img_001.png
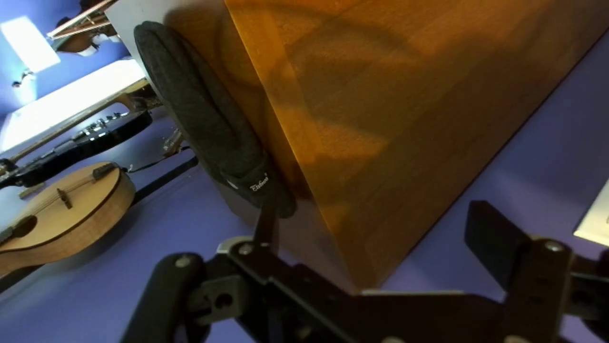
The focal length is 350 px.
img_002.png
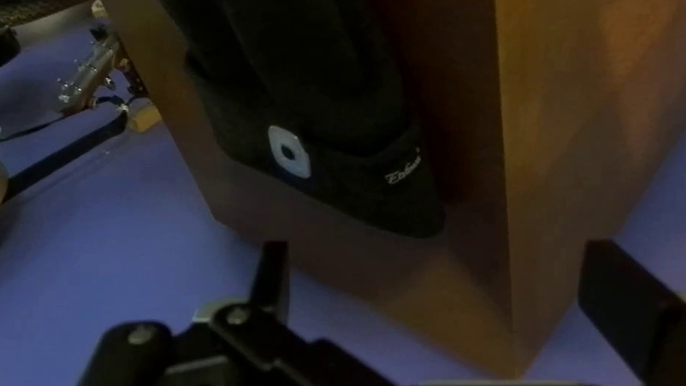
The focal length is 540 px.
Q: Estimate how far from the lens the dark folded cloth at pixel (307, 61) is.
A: The dark folded cloth at pixel (307, 61) has a depth from the camera of 24.7 centimetres.
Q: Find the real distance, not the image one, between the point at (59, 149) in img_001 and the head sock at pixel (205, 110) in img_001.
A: The Euclidean distance from the point at (59, 149) in img_001 to the head sock at pixel (205, 110) in img_001 measures 111.5 centimetres.
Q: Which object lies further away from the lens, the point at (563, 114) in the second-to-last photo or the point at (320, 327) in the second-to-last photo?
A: Of the point at (563, 114) in the second-to-last photo and the point at (320, 327) in the second-to-last photo, the one farther from the camera is the point at (563, 114) in the second-to-last photo.
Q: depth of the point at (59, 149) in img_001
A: Along the camera's viewing axis, the point at (59, 149) in img_001 is 116.3 centimetres out.
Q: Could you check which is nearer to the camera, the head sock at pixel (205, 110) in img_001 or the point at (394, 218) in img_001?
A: Out of the head sock at pixel (205, 110) in img_001 and the point at (394, 218) in img_001, closest to the camera is the head sock at pixel (205, 110) in img_001.
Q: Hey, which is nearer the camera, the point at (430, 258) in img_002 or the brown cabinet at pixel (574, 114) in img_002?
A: Of the point at (430, 258) in img_002 and the brown cabinet at pixel (574, 114) in img_002, nearest the camera position is the brown cabinet at pixel (574, 114) in img_002.
